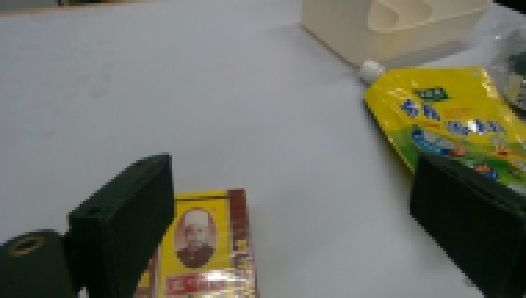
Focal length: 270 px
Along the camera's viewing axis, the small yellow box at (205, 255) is 5 inches out.
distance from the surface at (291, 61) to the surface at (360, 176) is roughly 6 inches
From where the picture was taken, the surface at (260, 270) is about 6 inches away.
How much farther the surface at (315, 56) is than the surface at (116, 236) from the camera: 10 inches.
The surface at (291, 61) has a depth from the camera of 12 inches.
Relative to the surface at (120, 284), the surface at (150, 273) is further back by 3 inches.
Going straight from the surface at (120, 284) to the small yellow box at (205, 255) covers 3 inches.
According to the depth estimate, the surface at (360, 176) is 8 inches from the camera.
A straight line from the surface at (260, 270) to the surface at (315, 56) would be 10 inches long.
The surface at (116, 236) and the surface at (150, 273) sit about 3 inches from each other.
